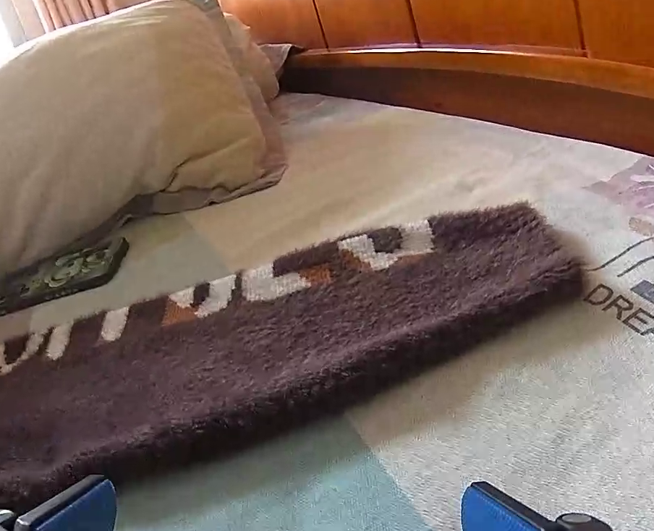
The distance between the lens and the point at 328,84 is 0.861 m.
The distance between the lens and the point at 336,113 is 0.703 m.
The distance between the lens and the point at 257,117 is 0.601 m.
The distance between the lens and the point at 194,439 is 0.219 m.
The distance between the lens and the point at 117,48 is 0.547 m.
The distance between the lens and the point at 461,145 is 0.482 m.
